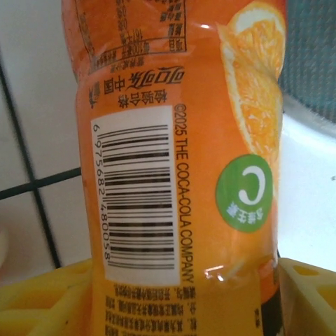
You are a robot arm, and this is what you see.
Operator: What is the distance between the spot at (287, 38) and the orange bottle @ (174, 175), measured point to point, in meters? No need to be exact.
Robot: 0.08
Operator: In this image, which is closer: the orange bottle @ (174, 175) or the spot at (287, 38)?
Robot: orange bottle @ (174, 175)
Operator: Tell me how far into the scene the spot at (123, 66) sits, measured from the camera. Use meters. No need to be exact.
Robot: 0.06
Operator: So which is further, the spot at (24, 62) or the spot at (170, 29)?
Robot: spot at (24, 62)
